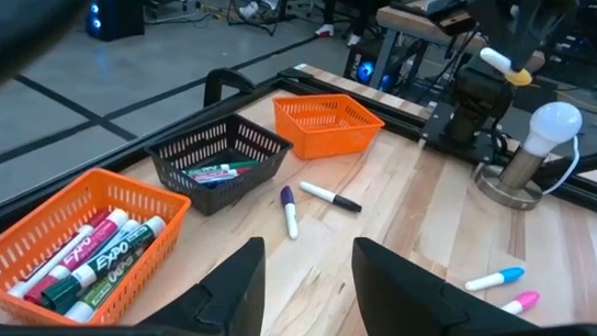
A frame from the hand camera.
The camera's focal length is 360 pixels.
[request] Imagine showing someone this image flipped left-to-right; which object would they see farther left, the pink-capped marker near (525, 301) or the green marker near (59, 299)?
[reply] the pink-capped marker
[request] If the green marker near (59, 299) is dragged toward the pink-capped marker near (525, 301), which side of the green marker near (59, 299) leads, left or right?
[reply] right
